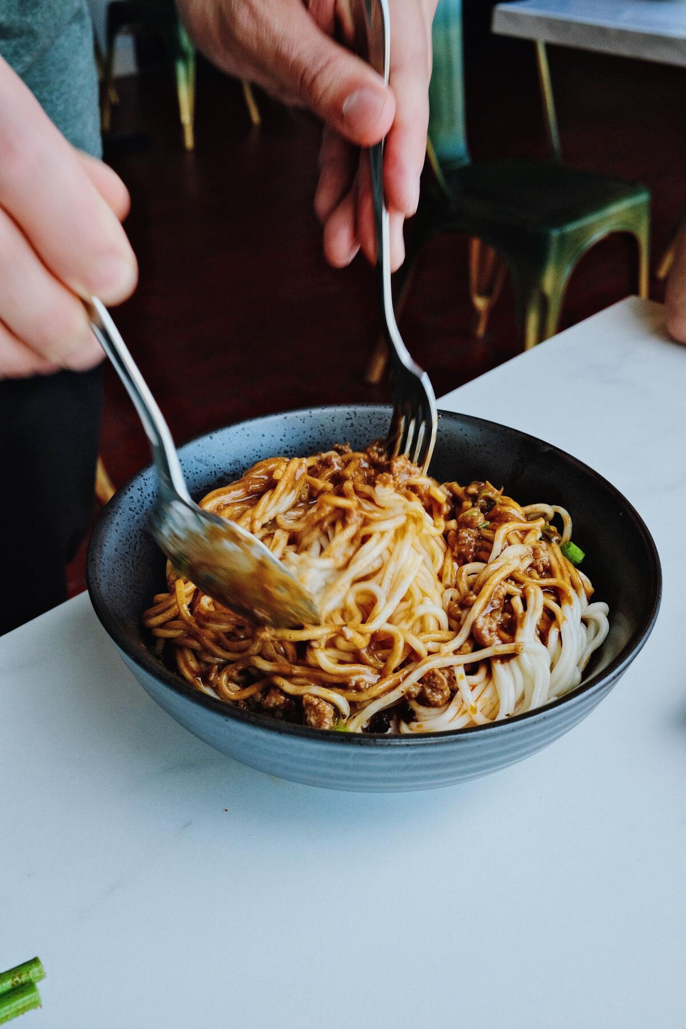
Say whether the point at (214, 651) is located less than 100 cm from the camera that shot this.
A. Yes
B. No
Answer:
A. Yes
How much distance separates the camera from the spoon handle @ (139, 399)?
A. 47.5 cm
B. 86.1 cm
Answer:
A. 47.5 cm
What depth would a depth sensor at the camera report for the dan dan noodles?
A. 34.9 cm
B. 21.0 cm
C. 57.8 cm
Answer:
C. 57.8 cm
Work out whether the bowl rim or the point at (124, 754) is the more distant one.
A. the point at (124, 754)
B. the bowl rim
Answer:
A. the point at (124, 754)
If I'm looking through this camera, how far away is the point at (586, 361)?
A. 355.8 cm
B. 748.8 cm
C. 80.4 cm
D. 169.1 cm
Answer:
C. 80.4 cm
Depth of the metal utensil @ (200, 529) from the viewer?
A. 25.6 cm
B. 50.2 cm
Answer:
B. 50.2 cm
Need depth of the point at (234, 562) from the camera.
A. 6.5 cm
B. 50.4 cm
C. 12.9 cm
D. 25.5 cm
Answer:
B. 50.4 cm
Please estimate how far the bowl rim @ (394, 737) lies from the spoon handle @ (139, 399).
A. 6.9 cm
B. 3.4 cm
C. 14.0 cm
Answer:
C. 14.0 cm
